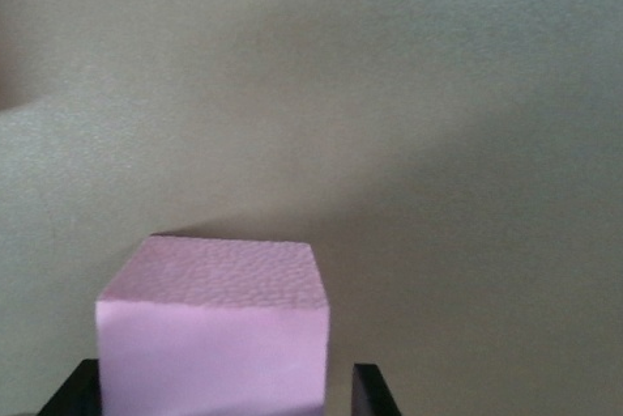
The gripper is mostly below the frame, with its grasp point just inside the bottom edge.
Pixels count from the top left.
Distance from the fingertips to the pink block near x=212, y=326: 47mm.
